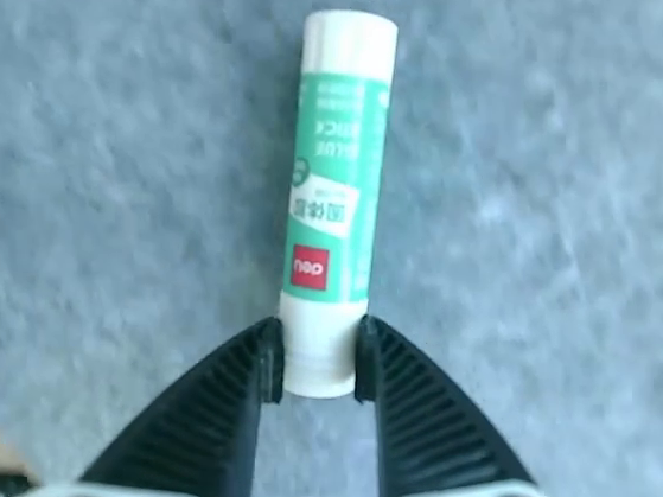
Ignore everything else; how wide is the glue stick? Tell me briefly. About 19 millimeters.
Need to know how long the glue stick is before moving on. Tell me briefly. Maybe 80 millimeters.
